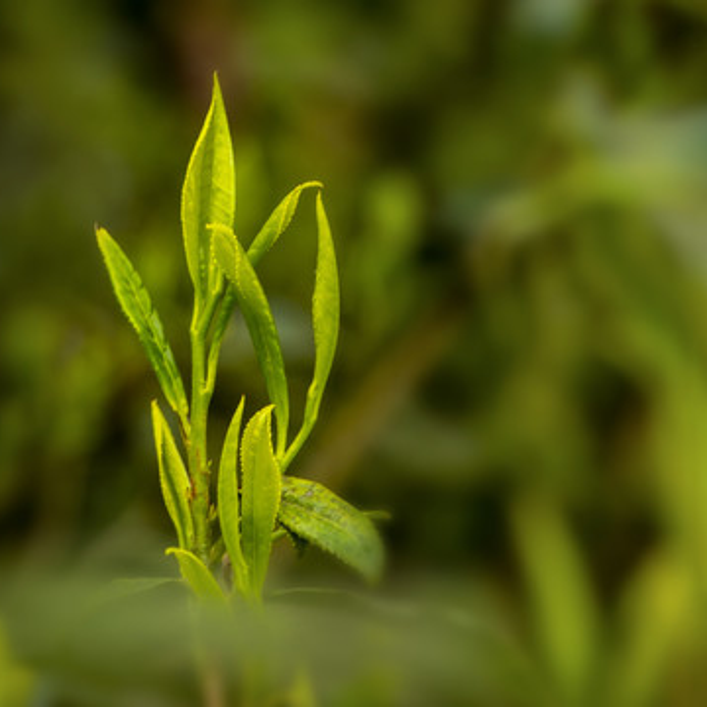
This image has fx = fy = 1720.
The green leaf at (x=321, y=328) sits 26 cm from the camera.
Relative to the camera, the plant sprout at (x=270, y=427) sits at a depth of 26 cm.
Straight-line distance, the point at (x=236, y=539) to the green leaf at (x=321, y=328): 3 cm.
Relative to the camera, the point at (x=213, y=163) sits at a depth of 27 cm.
The vector from the point at (x=213, y=163) to the point at (x=297, y=517) has a length of 6 cm.
The estimated depth of the green stem at (x=199, y=436) from the camera is 27 cm.
The segment joining the point at (x=193, y=213) and the green stem at (x=199, y=436) has a length of 4 cm.
